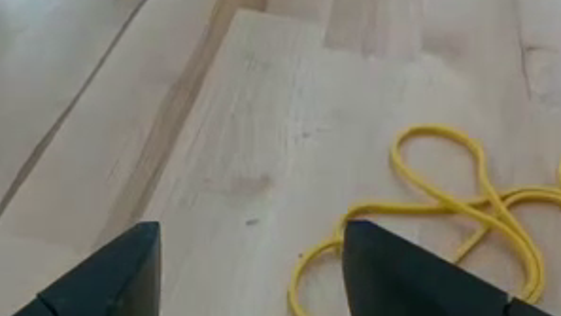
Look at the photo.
(1) The spot at (x=354, y=159) is how far from the camera? Round it.
Solution: 23 centimeters.
(2) Tell me the distance from the camera to the spot at (x=520, y=176). Round it.
Solution: 23 centimeters.
(3) Give me the range from the camera to the spot at (x=233, y=159). Round it.
Solution: 22 centimeters.
(4) For this image, is the camera closer to the spot at (x=388, y=46) or not, when compared with the spot at (x=163, y=197)?
Solution: Nope.
(5) Checking: how far is the spot at (x=388, y=46) from the spot at (x=233, y=159)? Round it.
Solution: 11 centimeters.
